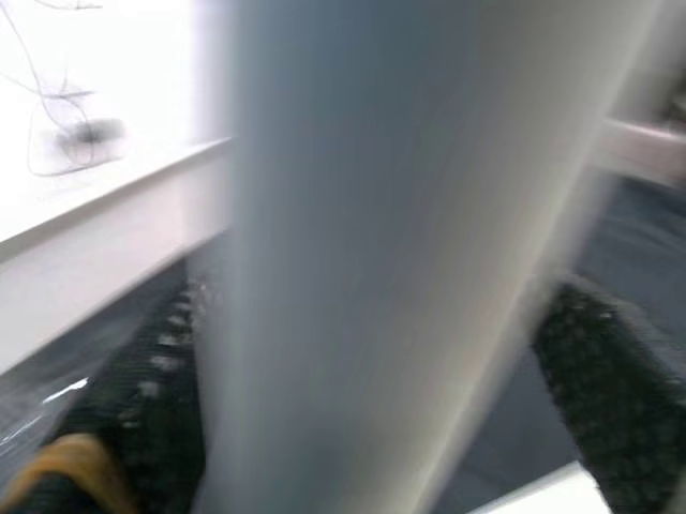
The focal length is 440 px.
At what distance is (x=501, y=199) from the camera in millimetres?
56

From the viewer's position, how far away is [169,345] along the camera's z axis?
66mm

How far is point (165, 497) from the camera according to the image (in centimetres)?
6.1

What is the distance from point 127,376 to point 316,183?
38mm

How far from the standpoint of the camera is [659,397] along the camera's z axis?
2.33 inches

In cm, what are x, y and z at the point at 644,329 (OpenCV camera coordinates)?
(4.6, 1.2, 6.7)

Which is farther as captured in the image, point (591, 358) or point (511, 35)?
point (591, 358)

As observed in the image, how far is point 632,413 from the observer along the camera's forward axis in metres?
0.063

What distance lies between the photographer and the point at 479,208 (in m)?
0.055

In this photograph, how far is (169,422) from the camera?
0.200 feet

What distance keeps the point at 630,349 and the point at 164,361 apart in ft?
0.226

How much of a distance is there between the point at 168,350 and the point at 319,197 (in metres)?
0.034

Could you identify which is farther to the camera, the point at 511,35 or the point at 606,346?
the point at 606,346

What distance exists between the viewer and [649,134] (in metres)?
0.772

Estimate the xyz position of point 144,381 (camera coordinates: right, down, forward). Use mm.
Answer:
(-28, 18, 59)

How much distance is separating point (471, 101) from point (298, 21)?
0.84 inches

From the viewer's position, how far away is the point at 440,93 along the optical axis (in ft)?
0.159

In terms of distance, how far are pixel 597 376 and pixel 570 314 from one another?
0.011 m

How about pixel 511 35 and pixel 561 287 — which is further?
pixel 561 287

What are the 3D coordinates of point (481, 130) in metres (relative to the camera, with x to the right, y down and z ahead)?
(0.016, -0.014, 0.052)
